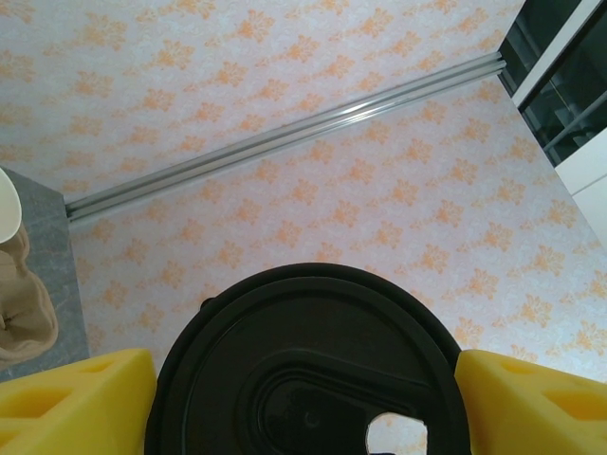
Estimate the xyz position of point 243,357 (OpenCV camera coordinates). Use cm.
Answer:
(-1.5, 3.5, 10.0)

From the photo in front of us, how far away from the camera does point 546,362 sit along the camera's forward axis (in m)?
0.63

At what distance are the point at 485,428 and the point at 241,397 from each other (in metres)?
0.06

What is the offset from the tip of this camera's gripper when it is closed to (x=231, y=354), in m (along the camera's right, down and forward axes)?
(-0.019, 0.000, 0.007)

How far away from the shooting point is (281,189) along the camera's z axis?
77.1 centimetres

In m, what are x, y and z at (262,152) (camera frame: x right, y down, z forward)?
(-0.077, -0.159, 0.780)

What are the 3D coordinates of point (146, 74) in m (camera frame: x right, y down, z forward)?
(-0.223, -0.225, 0.542)

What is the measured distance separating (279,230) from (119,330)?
0.37 m

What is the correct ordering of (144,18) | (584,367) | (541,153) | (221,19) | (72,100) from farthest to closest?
(541,153), (584,367), (72,100), (221,19), (144,18)

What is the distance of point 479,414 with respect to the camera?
0.270ft

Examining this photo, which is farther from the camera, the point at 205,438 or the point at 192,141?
the point at 192,141

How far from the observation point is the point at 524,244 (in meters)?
0.69

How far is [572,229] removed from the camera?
68.3cm

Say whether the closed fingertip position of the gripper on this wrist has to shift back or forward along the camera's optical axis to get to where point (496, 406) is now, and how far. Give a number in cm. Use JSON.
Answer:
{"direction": "back", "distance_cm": 1.8}

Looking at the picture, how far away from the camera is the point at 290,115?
74.6cm

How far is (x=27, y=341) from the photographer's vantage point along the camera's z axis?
41.5 cm

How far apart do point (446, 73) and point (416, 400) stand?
818mm

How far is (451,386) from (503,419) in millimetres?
15

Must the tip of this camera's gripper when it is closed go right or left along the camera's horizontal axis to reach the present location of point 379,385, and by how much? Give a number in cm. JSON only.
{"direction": "right", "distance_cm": 1.8}

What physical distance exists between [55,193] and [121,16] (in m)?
0.42

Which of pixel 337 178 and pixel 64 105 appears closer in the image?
pixel 64 105

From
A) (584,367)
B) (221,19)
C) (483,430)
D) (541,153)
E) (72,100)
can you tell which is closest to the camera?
(483,430)

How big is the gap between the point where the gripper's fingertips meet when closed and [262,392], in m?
0.01

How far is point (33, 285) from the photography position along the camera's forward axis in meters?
0.45

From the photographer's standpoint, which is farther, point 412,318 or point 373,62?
point 373,62

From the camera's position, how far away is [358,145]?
0.77 metres
